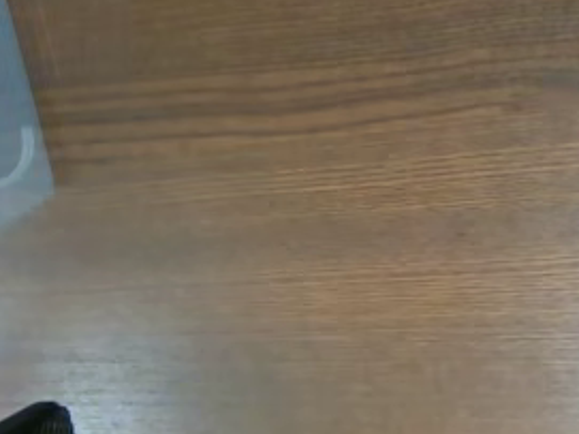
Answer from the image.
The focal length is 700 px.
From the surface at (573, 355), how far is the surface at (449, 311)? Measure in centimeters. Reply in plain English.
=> I get 6.2cm.
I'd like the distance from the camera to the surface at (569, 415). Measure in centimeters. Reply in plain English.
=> 32.2cm, roughly.
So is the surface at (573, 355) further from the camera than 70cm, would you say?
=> no
